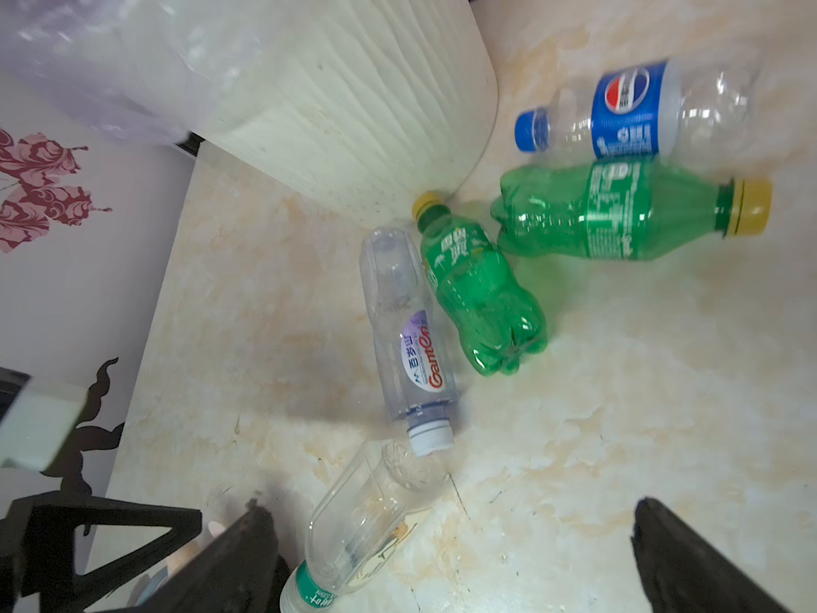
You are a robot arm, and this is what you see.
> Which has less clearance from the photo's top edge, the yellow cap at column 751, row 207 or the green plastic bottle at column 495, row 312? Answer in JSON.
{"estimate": "the yellow cap"}
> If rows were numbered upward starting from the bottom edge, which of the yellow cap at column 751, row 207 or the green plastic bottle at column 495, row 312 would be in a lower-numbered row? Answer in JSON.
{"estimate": "the green plastic bottle"}
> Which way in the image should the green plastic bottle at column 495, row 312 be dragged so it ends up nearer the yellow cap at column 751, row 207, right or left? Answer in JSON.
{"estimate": "right"}
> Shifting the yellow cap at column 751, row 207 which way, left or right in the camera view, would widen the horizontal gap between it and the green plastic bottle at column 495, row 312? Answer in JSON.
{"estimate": "right"}
